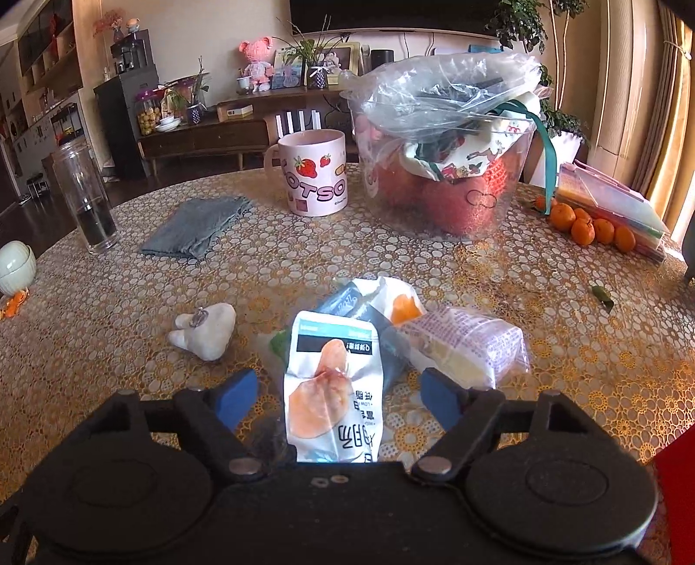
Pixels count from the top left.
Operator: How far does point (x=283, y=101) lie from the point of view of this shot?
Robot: 1.606 metres.
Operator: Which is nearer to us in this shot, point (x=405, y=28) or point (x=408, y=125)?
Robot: Point (x=408, y=125).
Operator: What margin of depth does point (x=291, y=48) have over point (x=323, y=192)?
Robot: 1.122 metres.
